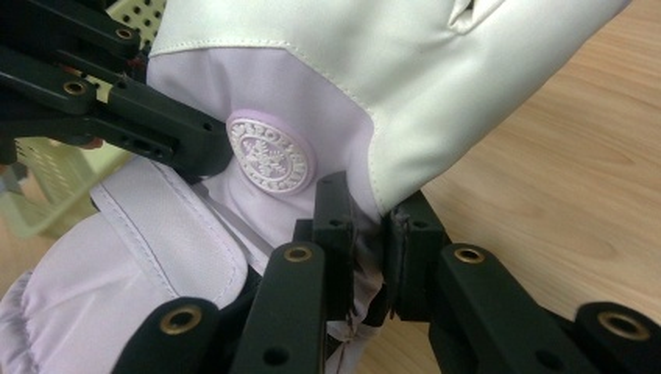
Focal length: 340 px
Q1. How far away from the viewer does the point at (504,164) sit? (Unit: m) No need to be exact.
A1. 0.24m.

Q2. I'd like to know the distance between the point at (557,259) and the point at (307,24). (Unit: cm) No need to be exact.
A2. 21cm.

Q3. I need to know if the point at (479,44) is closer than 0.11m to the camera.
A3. Yes.

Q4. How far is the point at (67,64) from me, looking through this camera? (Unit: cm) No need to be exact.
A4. 13cm.

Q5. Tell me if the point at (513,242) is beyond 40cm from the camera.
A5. No.

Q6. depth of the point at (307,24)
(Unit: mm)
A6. 76mm.

